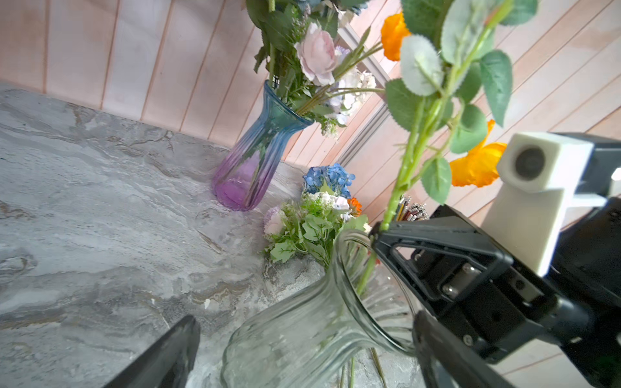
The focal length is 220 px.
Looking at this photo, is the spot at pixel (405, 240) or the spot at pixel (177, 319) farther from where the picture was taken? Reply in plain English.

Between the spot at pixel (177, 319) and the spot at pixel (405, 240), the one that lies farther from the camera is the spot at pixel (177, 319).

Straight-line distance, the spot at pixel (405, 240) to the spot at pixel (327, 79)? Reply in plain English.

The direct distance between the spot at pixel (405, 240) and the spot at pixel (327, 79) works out to 21.6 cm.

Taking 50 cm as the threshold, is the spot at pixel (193, 201) beyond it from the camera? (yes/no)

No

Camera-wise, the spot at pixel (228, 198) or the spot at pixel (327, 79), which is closer? Reply in plain English.

The nearer to the camera, of the spot at pixel (228, 198) and the spot at pixel (327, 79), is the spot at pixel (327, 79).

Estimate the distance between the camera and the spot at pixel (320, 210). Reply in plain English.

In camera coordinates, the spot at pixel (320, 210) has a depth of 40.3 cm.

